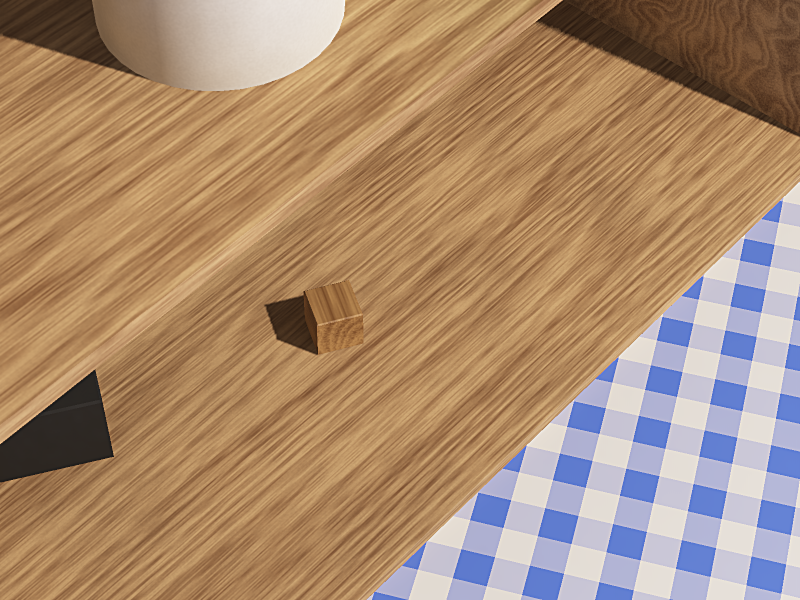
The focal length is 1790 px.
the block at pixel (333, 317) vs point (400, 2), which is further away the block at pixel (333, 317)
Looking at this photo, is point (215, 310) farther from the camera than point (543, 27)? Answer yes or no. no
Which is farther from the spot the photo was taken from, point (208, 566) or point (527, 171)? point (527, 171)
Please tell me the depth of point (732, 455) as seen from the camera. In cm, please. 63.8 cm
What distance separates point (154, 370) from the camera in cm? 65.4 cm
